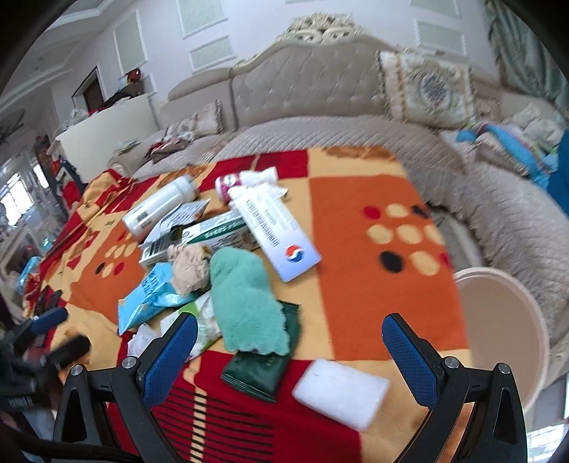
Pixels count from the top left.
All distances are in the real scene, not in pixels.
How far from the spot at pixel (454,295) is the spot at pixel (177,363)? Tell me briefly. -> Around 25.1 cm.
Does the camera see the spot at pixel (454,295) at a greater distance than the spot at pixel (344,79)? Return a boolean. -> false
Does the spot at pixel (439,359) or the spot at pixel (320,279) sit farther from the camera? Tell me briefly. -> the spot at pixel (320,279)
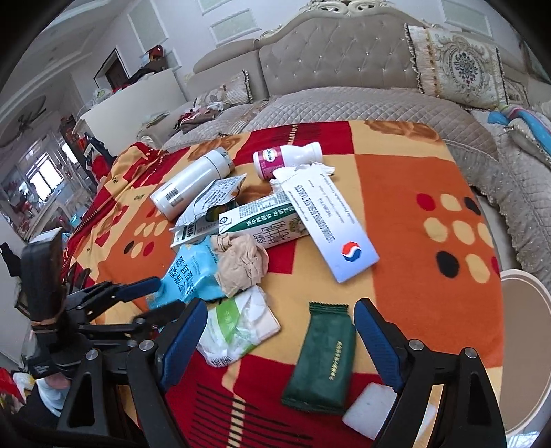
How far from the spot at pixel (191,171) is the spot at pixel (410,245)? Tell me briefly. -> Around 35.8 cm.
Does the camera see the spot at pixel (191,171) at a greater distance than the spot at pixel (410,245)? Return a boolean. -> true
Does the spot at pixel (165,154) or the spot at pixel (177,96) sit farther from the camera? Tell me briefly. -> the spot at pixel (177,96)
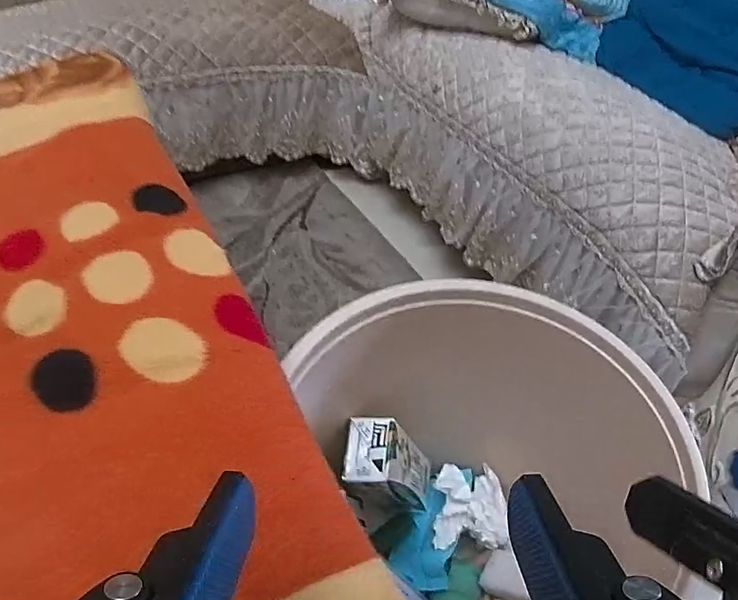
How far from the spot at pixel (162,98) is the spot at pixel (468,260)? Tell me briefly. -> Around 63.6 cm.
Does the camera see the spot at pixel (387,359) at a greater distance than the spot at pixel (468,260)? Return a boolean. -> false
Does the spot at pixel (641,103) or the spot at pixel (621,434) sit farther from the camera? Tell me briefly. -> the spot at pixel (641,103)
